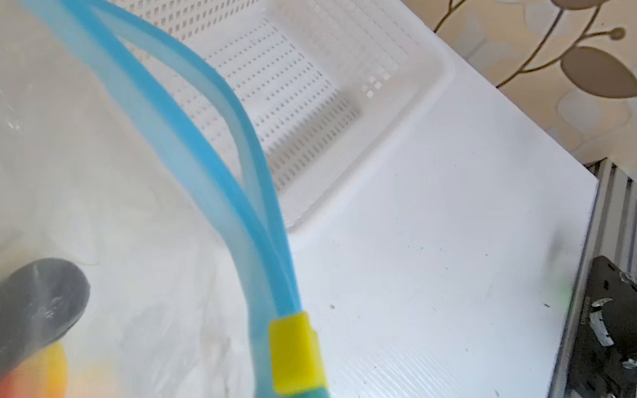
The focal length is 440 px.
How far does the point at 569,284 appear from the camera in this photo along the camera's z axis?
2.022 feet

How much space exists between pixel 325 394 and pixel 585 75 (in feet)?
2.650

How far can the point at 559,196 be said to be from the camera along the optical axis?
27.43 inches

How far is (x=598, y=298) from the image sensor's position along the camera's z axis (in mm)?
609

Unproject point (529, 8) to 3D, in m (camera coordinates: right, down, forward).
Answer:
(0.302, -0.268, 0.745)

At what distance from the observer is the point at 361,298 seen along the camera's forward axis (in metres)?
0.450

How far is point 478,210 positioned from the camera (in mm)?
599

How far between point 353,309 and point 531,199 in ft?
1.120

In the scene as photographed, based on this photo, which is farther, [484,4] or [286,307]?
[484,4]

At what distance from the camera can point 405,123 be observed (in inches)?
16.93

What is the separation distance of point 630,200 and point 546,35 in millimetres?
260

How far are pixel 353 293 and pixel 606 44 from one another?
0.546 meters

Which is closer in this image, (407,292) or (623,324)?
(407,292)

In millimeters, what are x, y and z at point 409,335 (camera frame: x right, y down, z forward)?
(80, 122, 459)

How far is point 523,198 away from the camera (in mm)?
653

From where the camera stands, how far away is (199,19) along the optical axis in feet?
1.511

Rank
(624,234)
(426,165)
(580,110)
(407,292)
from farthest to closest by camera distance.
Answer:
(580,110) → (624,234) → (426,165) → (407,292)

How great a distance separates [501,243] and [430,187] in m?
0.102

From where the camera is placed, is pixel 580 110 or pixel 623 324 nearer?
pixel 623 324

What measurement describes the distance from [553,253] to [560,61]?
11.89 inches

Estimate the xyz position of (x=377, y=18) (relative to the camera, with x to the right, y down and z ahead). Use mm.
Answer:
(61, -193, 525)

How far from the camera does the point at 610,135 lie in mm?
797

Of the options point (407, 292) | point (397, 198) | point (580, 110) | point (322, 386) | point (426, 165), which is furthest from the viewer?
point (580, 110)
